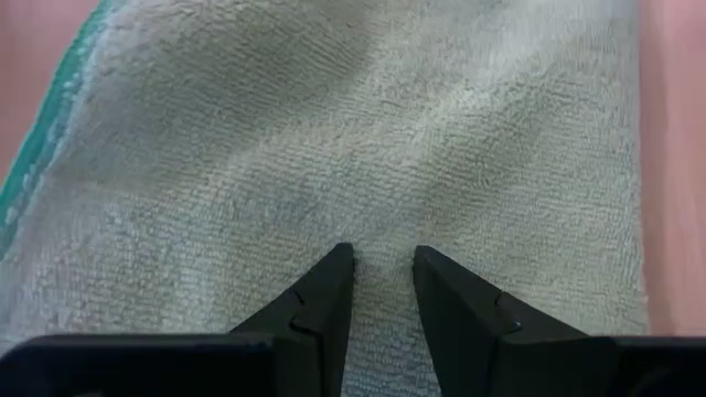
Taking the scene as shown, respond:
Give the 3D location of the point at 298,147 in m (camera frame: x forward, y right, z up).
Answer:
(0.108, -0.017, 0.016)

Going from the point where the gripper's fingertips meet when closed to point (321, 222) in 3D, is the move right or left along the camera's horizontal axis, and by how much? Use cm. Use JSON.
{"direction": "left", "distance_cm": 2.0}

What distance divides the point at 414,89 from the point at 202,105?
65 millimetres

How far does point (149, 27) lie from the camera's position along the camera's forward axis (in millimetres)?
98

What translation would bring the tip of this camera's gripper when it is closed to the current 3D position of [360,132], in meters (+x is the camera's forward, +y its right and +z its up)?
(0.001, -0.009, 0.040)

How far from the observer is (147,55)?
0.099 m

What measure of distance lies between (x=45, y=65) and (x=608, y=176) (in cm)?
17.4

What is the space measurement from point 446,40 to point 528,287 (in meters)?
0.083

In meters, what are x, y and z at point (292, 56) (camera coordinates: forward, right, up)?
(0.109, -0.019, 0.044)

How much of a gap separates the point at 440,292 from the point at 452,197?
3.6 cm

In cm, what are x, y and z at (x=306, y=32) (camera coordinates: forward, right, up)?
(10.9, -1.5, 5.2)

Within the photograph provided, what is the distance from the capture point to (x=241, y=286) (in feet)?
0.329

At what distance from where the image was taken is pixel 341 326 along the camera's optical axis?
0.267 feet

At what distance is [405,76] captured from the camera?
0.116m

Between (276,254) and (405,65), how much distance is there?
7.2cm

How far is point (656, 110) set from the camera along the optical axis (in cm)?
11.8

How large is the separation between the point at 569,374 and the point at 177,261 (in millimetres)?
96

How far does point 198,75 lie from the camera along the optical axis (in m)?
0.103

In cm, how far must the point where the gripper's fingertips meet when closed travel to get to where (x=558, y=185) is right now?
5.9

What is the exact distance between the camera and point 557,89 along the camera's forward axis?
115mm

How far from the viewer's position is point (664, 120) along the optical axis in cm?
11.7
